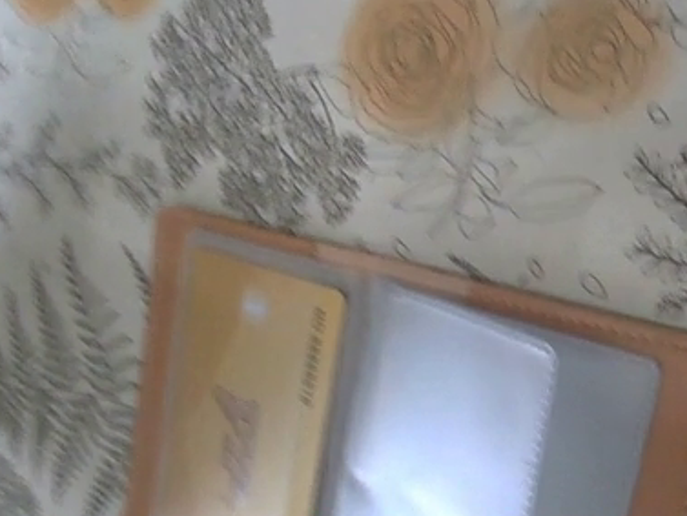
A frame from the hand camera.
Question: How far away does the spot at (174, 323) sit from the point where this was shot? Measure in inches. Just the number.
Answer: 8.6

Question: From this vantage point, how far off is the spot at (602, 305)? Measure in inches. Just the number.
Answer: 5.7

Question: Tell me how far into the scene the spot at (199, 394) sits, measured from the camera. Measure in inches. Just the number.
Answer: 8.4

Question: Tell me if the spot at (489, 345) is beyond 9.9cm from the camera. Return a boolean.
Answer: True

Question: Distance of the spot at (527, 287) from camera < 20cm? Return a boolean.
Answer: True

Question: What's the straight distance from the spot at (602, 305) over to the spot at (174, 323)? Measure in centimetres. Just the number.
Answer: 12.8

